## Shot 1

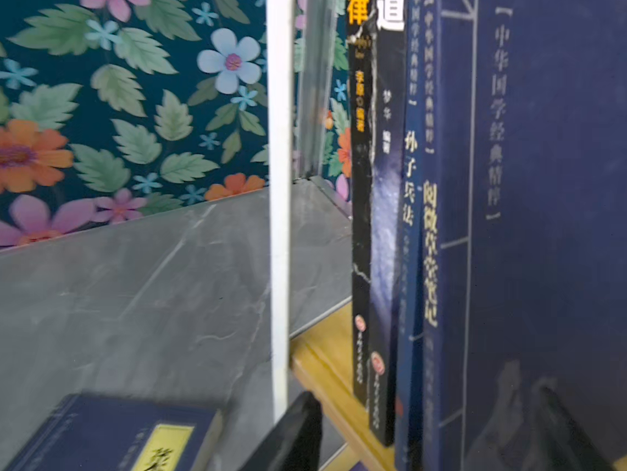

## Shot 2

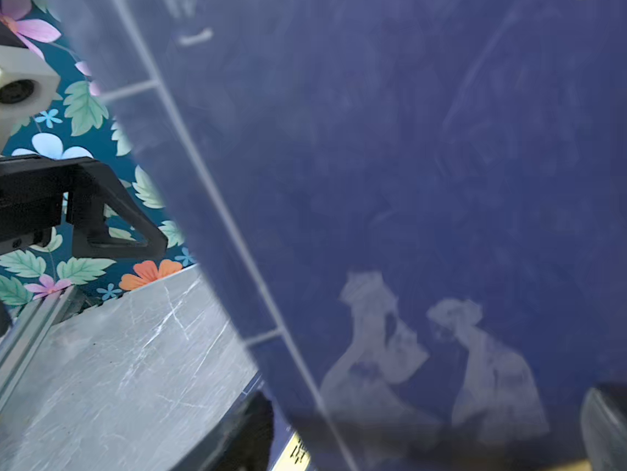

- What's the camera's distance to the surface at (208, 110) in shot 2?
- Approximately 0.066 metres.
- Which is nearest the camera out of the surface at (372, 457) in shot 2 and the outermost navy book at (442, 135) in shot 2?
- The outermost navy book at (442, 135) in shot 2.
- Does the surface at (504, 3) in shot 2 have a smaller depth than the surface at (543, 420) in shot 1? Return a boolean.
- True
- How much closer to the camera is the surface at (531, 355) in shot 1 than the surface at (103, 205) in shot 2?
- 0.222 metres.
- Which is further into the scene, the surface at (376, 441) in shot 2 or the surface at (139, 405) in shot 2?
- The surface at (139, 405) in shot 2.
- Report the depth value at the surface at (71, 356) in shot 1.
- Approximately 0.441 metres.
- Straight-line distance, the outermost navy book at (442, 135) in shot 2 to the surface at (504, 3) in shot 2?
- Approximately 0.021 metres.
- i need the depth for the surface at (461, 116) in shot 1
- Approximately 0.080 metres.
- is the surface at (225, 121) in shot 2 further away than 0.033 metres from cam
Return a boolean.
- True
